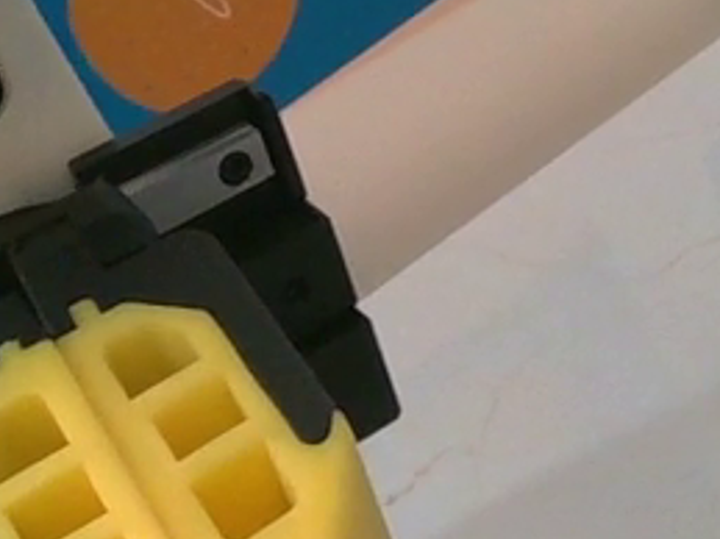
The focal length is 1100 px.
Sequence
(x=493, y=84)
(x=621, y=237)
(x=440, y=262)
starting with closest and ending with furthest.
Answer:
1. (x=621, y=237)
2. (x=440, y=262)
3. (x=493, y=84)

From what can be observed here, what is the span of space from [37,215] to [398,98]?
2.210 feet

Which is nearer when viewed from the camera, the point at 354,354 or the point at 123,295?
the point at 123,295

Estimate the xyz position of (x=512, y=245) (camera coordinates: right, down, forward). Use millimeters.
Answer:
(104, -16, 751)

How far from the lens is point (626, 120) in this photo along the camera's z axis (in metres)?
0.804

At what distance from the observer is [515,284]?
713 mm

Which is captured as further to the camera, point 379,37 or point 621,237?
point 379,37

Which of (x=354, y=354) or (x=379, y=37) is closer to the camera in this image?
(x=354, y=354)

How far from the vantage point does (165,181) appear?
0.176m

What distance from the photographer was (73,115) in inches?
6.82

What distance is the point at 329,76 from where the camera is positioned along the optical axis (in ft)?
2.610

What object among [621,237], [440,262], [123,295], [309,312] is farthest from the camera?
[440,262]

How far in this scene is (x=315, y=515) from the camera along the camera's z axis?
0.407ft

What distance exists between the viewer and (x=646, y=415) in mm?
565

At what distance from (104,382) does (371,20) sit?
68.6cm

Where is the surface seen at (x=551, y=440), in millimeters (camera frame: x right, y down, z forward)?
(102, 91, 586)

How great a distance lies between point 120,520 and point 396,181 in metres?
0.725

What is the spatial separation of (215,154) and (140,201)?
0.57 inches

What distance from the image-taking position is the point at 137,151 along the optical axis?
176 millimetres

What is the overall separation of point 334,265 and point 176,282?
0.047 metres

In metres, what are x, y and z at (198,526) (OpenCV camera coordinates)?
(-0.018, 0.029, 0.124)

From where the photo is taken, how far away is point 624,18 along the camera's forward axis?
870 millimetres
